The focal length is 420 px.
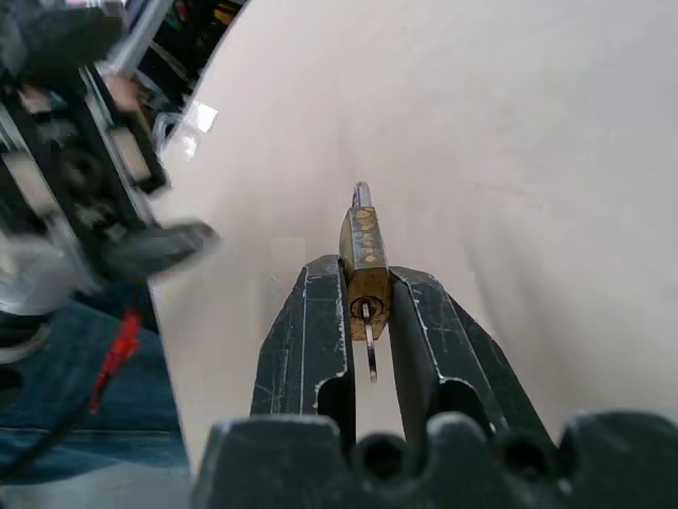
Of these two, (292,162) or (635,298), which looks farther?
(292,162)

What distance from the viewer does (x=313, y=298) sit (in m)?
0.08

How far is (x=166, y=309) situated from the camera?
0.36 metres

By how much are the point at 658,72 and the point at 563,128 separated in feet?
0.10

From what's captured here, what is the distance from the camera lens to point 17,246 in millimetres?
154

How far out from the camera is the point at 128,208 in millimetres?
170

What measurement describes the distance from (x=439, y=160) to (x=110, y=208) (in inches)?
5.73

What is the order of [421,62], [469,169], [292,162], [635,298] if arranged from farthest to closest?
[292,162]
[421,62]
[469,169]
[635,298]

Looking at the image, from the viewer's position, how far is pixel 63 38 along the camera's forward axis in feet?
0.45

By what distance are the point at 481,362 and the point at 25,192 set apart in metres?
0.16

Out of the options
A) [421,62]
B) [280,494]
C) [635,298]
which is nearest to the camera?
[280,494]

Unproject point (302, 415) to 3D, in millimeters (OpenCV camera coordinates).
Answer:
(-5, 24, 62)

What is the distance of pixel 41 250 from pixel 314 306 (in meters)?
0.13

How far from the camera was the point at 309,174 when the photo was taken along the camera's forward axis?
0.922 ft

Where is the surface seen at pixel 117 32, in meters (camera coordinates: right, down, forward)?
(-0.079, -0.080, 0.149)

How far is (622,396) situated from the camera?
0.375ft

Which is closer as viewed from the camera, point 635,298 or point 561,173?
point 635,298

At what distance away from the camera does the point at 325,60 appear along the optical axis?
1.116 feet

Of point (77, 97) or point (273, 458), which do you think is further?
point (77, 97)

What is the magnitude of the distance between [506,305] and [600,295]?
0.097 feet

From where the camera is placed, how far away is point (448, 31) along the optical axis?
0.23 metres

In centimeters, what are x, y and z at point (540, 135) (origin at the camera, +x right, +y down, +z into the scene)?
(8.1, -4.7, 16.3)

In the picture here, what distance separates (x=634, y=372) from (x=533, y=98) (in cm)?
11.4
